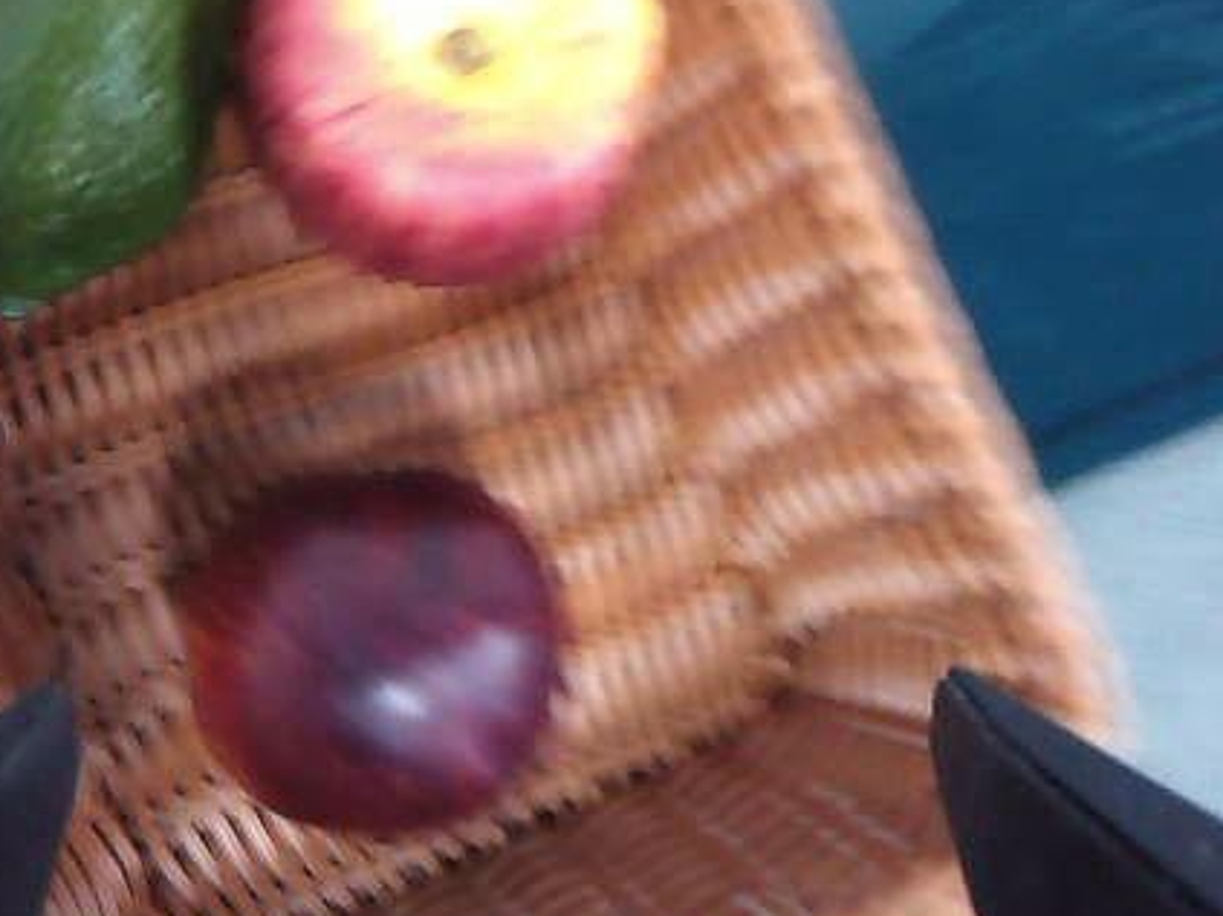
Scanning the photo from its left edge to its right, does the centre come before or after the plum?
After
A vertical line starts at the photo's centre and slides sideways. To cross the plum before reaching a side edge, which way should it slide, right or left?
Left
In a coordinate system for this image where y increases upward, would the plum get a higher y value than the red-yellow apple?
No
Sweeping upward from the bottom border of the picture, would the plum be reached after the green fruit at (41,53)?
No
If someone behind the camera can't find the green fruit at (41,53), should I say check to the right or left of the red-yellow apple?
Left
